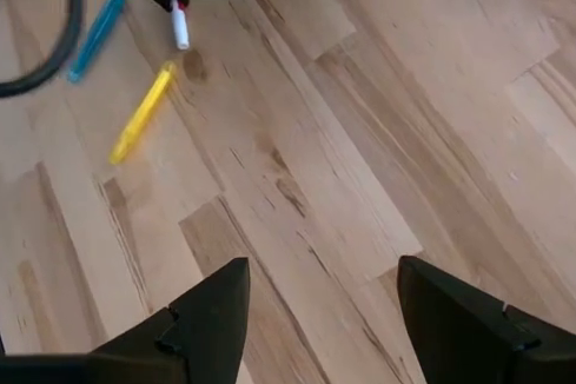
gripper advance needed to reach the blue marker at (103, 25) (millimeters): 253
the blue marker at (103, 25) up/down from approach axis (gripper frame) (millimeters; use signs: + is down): -86
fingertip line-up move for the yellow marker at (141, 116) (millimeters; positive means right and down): [-125, -18]
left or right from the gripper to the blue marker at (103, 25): left
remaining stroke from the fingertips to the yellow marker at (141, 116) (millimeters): 198
